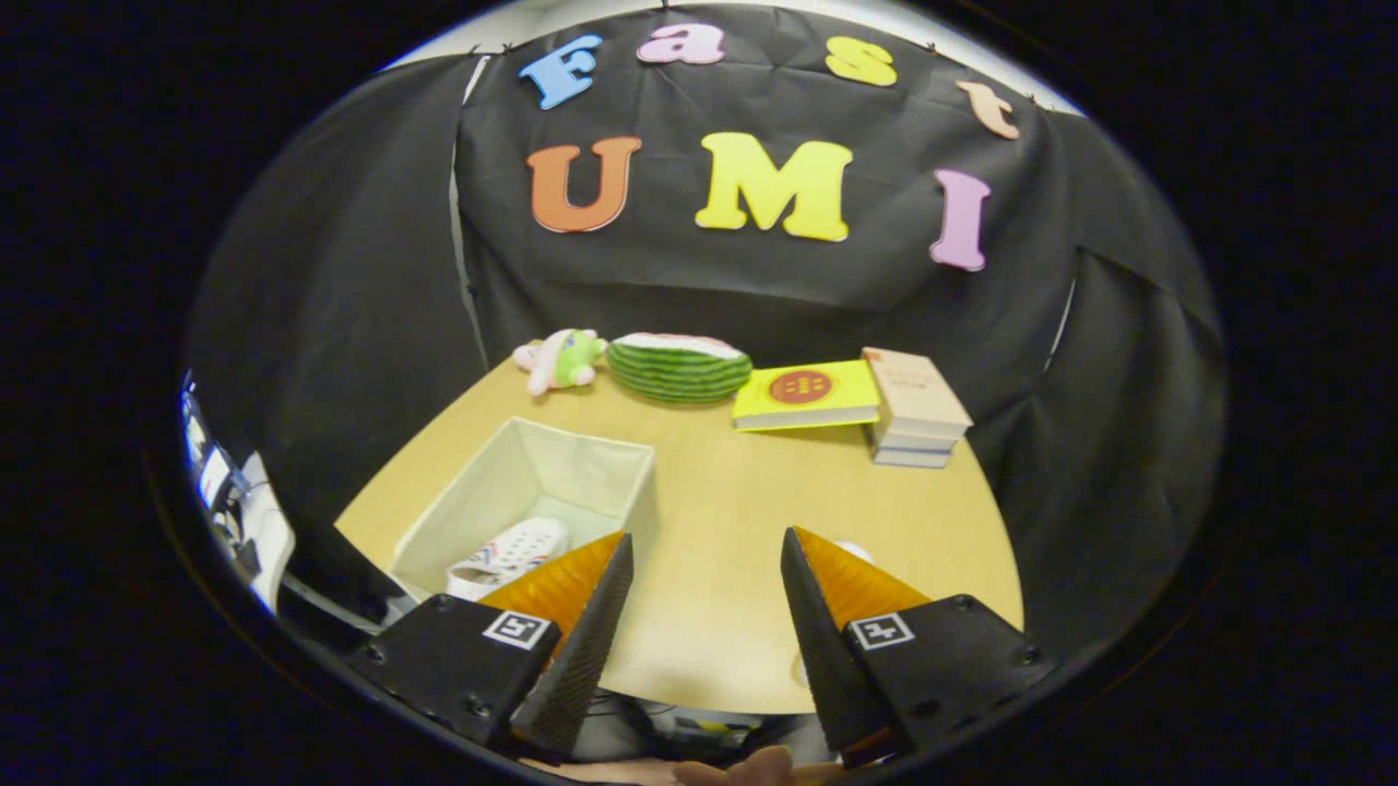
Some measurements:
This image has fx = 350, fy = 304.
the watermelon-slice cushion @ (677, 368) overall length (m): 0.28
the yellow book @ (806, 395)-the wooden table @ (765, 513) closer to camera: wooden table
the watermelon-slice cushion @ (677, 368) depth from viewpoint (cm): 64
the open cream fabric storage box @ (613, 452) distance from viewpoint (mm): 361
